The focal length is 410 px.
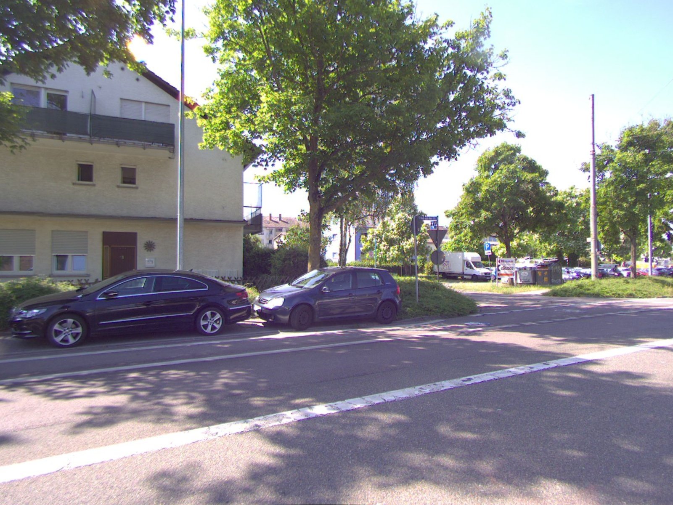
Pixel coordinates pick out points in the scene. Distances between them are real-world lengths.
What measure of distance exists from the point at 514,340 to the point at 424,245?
38.1 m

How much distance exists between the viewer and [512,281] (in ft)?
99.9

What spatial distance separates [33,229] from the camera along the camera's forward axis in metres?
15.9

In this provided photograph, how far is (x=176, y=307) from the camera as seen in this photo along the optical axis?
873cm

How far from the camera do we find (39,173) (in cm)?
1596

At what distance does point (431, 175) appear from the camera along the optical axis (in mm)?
16384

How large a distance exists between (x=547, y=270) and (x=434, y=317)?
2386cm

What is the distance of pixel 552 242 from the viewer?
203 ft

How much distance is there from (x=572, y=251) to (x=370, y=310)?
213 feet

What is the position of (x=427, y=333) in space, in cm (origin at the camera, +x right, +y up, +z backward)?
(197, -168, -900)

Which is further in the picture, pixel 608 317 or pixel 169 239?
pixel 169 239

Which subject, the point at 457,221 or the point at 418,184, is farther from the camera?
the point at 457,221

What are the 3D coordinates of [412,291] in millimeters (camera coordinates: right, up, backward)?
(2603, -1270, -14206)

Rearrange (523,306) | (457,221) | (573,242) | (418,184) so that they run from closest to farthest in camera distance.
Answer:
1. (523,306)
2. (418,184)
3. (457,221)
4. (573,242)

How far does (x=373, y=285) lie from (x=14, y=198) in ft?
47.2

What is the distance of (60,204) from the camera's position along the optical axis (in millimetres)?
16250

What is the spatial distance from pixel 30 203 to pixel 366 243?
3548cm

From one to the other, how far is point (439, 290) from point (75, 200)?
1468 cm

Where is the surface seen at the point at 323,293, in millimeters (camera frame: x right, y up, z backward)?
(-342, -1003, -10453)

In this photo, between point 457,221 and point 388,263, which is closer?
point 457,221

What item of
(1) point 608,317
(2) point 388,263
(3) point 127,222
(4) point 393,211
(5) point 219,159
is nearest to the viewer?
(1) point 608,317

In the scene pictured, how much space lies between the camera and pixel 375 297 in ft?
36.8

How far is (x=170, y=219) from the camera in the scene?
56.8ft
